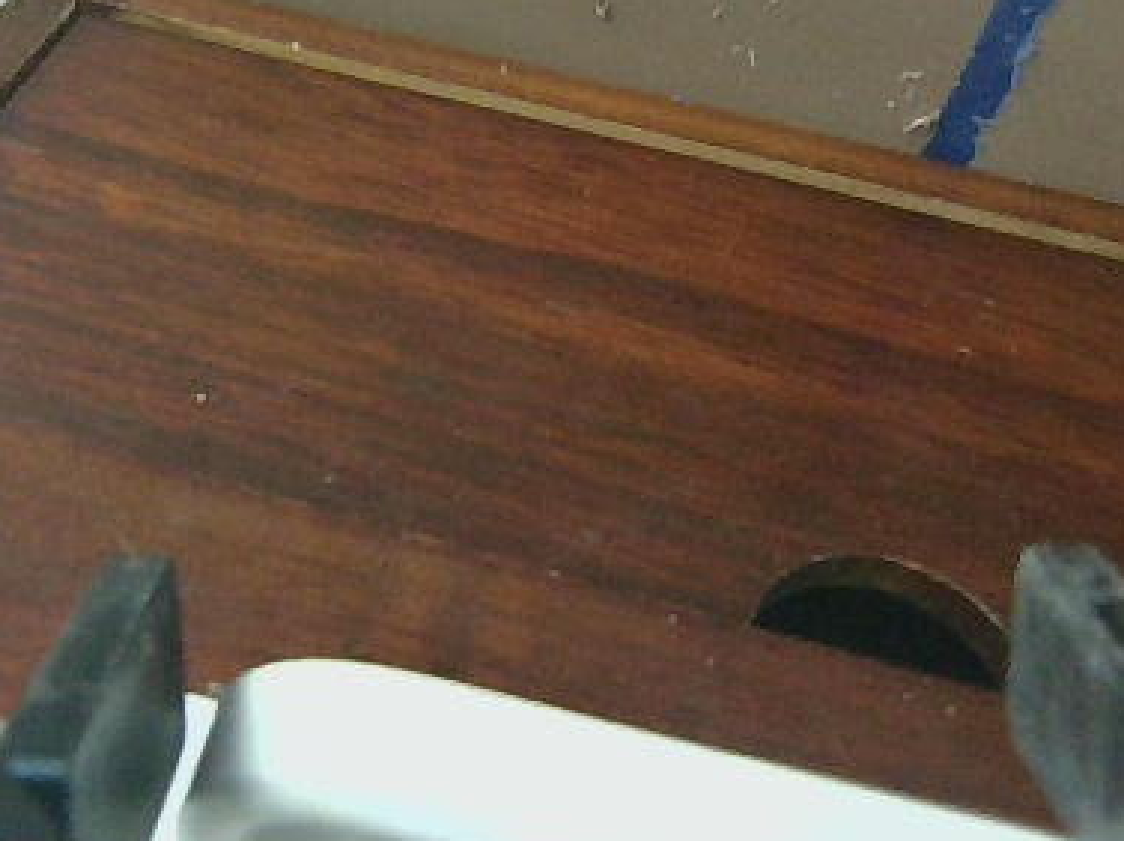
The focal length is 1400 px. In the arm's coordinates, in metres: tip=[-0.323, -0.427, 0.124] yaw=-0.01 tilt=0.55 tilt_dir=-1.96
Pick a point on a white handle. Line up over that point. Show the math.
White handle: pixel (621, 803)
Where the gripper would land: (598, 567)
Error right in the image ~ 0.007 m
Error up in the image ~ -0.006 m
Image right, in the arm's axes = (cos(yaw), sin(yaw)) = (cos(-0.01), sin(-0.01)) = (1.000, -0.010)
Image up, in the arm's axes = (-sin(yaw), cos(yaw)) = (0.010, 1.000)
Move = error right * image right + error up * image up = 0.007 * (1.000, -0.010) + (-0.006) * (0.010, 1.000) = (0.007, -0.006) m
Goal = tip + move = (-0.323, -0.427) + (0.007, -0.006) = (-0.316, -0.433) m
Length of the move = sqrt(0.007**2 + (-0.006)**2) = 0.009 m
Lined up to begin with (within 0.02 m)? 0.009 < 0.02, so yes
